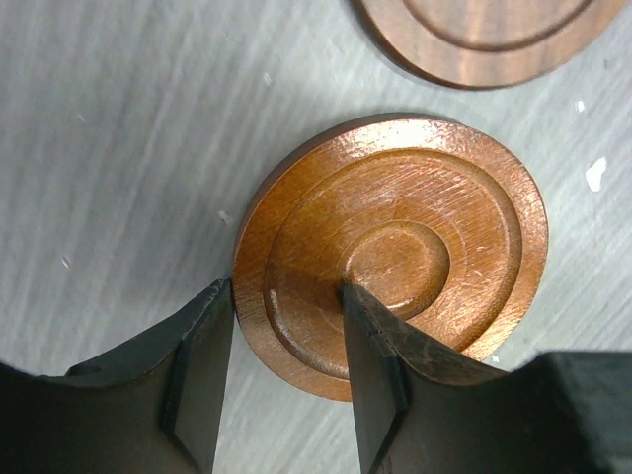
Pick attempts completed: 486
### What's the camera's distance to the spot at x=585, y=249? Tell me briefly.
168 mm, roughly.

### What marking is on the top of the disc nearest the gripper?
Concentric circular grooves

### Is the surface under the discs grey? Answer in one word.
Yes

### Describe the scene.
A glossy brown disc with ringed grooves lies on a grey surface, with two dark gripper fingers at its near edge. Part of a similar brown disc shows at the top of the view. A few small pale flecks are scattered on the surface.

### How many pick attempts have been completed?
486 pick attempts have been completed.

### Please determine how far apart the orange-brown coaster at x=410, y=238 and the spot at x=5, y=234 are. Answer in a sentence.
The distance is about 129 mm.

